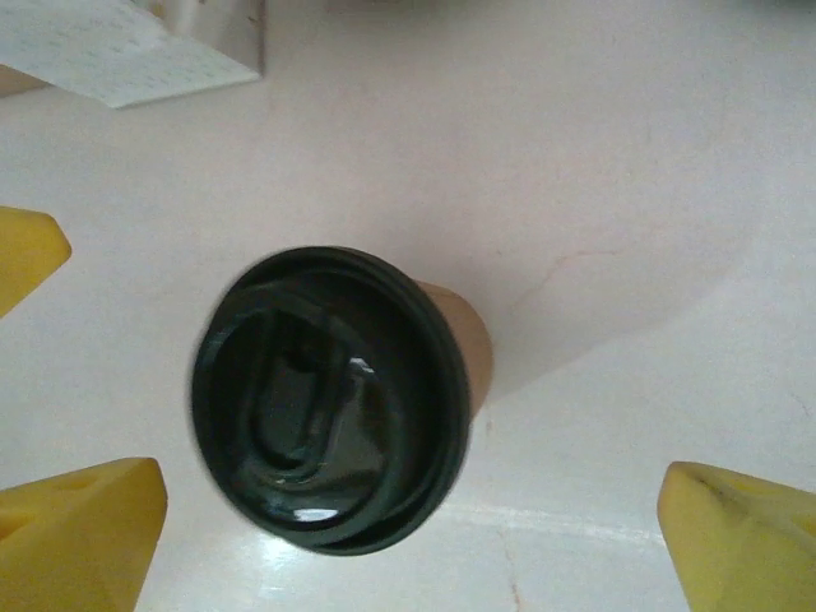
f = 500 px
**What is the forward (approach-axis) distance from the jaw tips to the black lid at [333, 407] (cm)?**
3.3 cm in the pointing direction.

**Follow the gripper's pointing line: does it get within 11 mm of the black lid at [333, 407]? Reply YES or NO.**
NO

